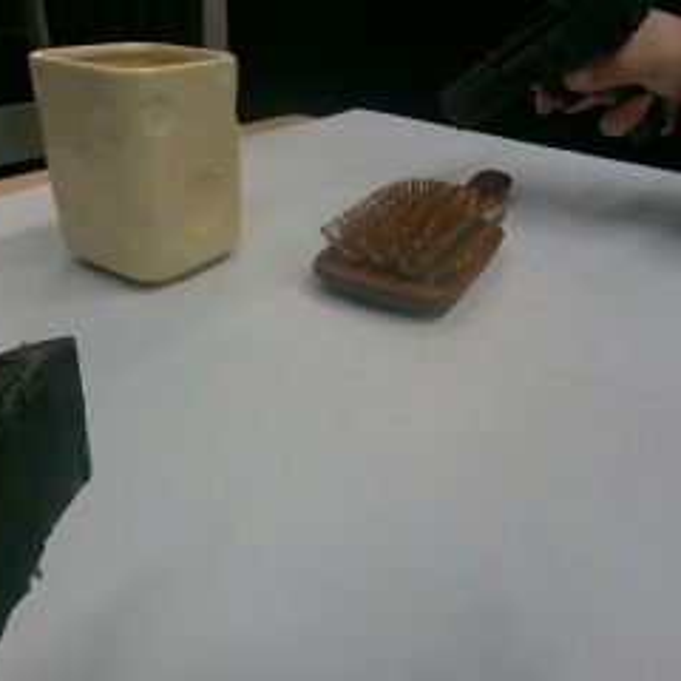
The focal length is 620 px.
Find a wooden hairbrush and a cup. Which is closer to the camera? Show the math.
Wooden hairbrush: at (412, 239), depth ~ 32.8 cm
Cup: at (134, 97), depth ~ 27.7 cm
Depths: 27.7 < 32.8
Closer: cup
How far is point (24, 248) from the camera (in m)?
0.371
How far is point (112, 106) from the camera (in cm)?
28.1
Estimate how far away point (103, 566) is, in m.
0.185
